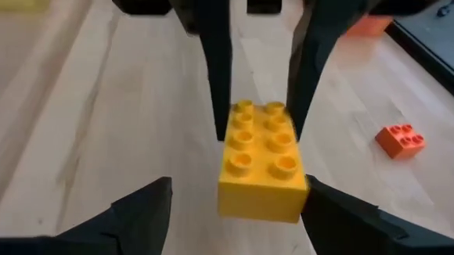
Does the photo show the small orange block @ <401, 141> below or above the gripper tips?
above
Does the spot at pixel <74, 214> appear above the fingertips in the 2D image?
no
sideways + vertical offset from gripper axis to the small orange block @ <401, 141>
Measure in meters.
right 0.186 m / down 0.036 m
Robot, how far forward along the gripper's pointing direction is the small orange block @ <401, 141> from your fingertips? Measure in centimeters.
roughly 15.1 cm
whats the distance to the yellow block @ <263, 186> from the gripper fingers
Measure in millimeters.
roughly 19 mm
